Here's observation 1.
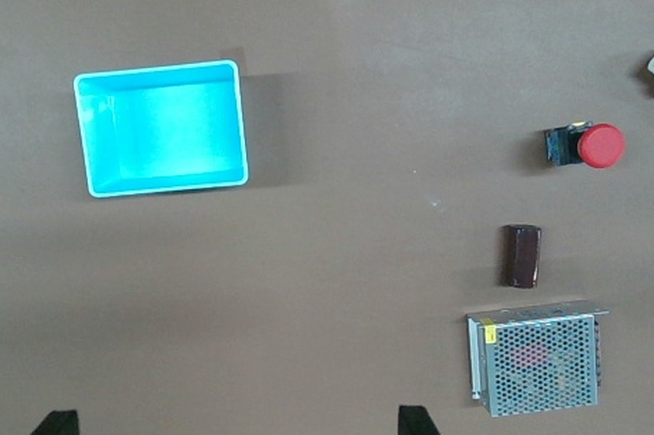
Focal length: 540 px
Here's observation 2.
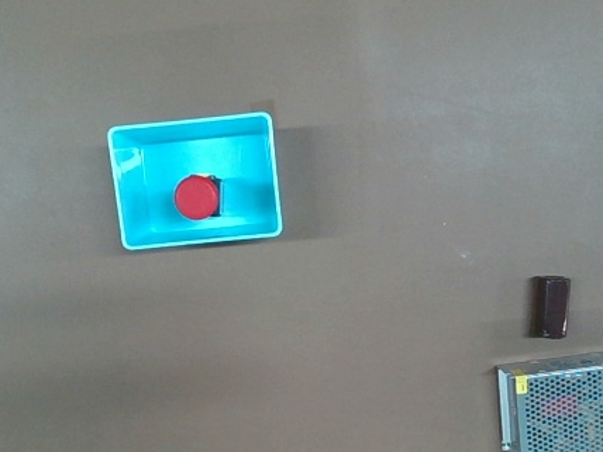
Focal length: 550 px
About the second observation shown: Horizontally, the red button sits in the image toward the left.
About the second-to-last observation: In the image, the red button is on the right.
